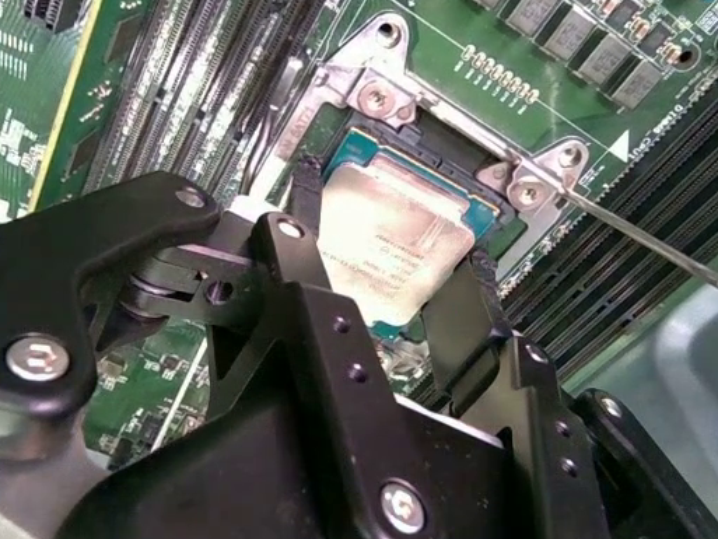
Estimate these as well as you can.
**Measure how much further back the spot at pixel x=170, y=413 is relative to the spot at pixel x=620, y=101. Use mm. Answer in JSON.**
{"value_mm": 72}

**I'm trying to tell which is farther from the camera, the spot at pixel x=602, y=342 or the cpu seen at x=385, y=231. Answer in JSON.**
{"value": "spot at pixel x=602, y=342"}

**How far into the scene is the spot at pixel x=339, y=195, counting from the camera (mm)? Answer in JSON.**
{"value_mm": 140}

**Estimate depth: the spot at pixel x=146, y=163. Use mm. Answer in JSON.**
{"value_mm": 143}

